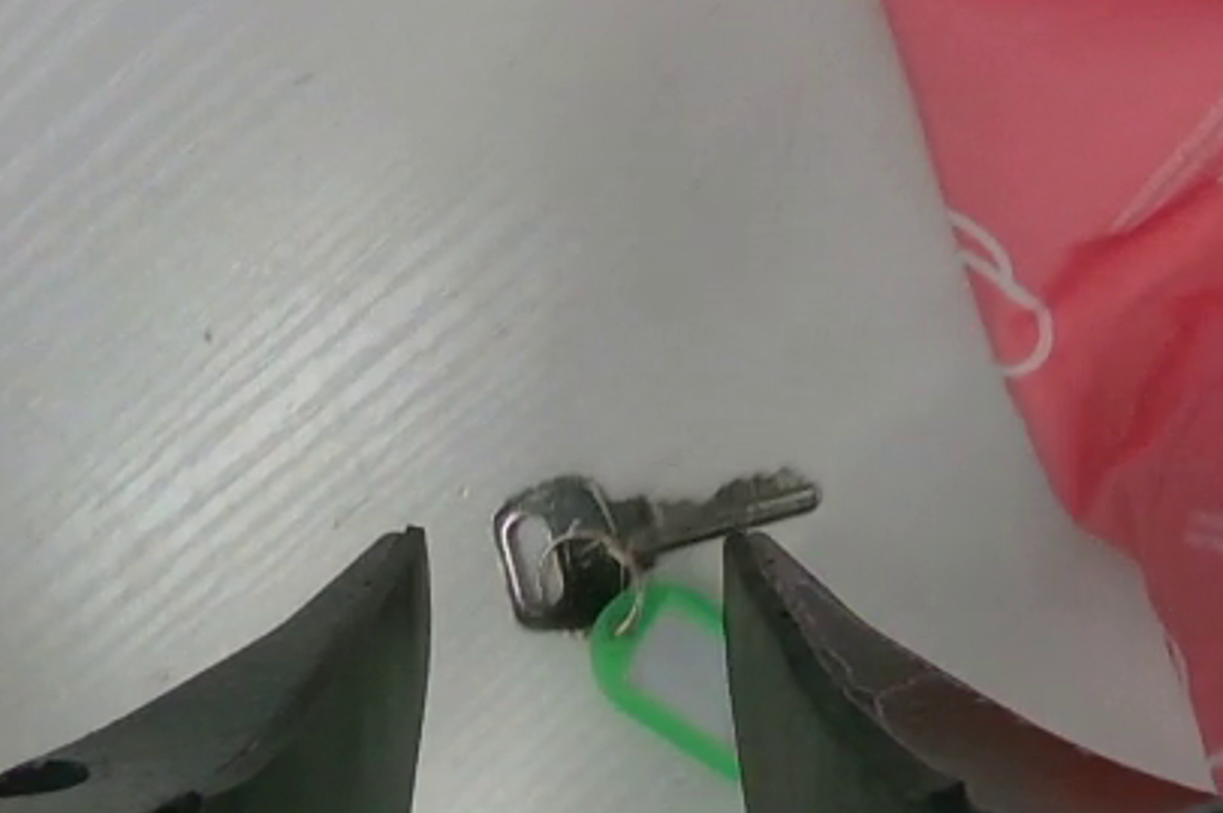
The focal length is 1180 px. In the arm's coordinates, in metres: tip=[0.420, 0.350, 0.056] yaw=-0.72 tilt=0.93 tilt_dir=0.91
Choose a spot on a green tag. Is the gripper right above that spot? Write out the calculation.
Green tag: pixel (661, 636)
Where the gripper would land: (598, 535)
Gap right in the image ≈ 0.010 m
Gap up in the image ≈ -0.016 m
Image right, in the arm's axes = (cos(yaw), sin(yaw)) = (cos(-0.72), sin(-0.72)) = (0.752, -0.659)
Image up, in the arm's axes = (-sin(yaw), cos(yaw)) = (0.659, 0.752)
Move = gap right × image right + gap up × image up = 0.010 × (0.752, -0.659) + (-0.016) × (0.659, 0.752) = (-0.003, -0.019) m
New position = tip + move = (0.420, 0.350) + (-0.003, -0.019) = (0.417, 0.331) m
Length of the move = √((-0.003)² + (-0.019)²) = 0.019 m
Lined up (within 0.02 m)? 0.019 < 0.02, so yes
